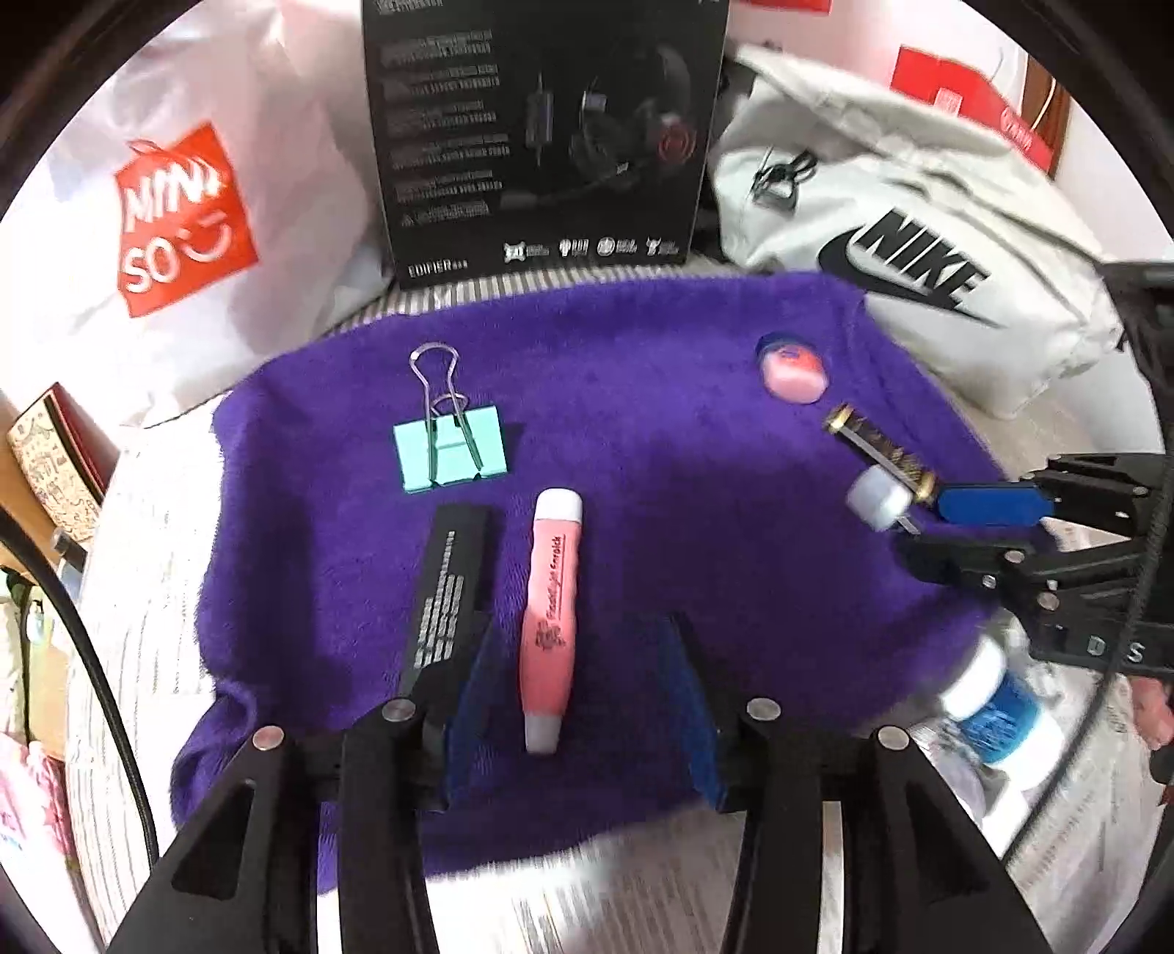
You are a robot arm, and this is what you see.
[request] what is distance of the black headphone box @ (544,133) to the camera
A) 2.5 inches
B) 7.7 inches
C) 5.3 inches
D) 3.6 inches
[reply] B
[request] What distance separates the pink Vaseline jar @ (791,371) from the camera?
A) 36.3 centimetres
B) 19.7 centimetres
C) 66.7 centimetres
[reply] B
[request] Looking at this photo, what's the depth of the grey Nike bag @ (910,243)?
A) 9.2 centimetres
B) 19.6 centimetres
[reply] B
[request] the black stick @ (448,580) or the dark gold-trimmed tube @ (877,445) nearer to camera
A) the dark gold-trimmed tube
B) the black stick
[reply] B
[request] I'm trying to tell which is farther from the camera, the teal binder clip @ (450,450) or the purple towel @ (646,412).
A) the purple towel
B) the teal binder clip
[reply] A
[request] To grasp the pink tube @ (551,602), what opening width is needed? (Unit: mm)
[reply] 16 millimetres
